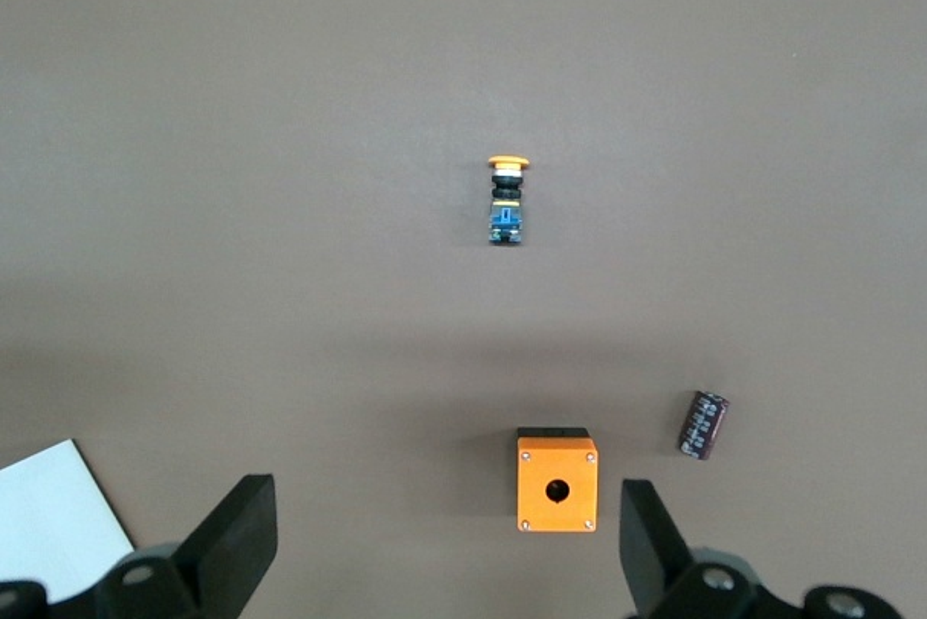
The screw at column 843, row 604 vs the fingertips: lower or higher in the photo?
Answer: The screw at column 843, row 604 is lower in the photo.
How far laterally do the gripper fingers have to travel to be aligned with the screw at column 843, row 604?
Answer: I'd say 6.7cm to the right.
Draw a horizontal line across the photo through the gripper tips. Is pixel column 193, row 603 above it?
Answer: No.
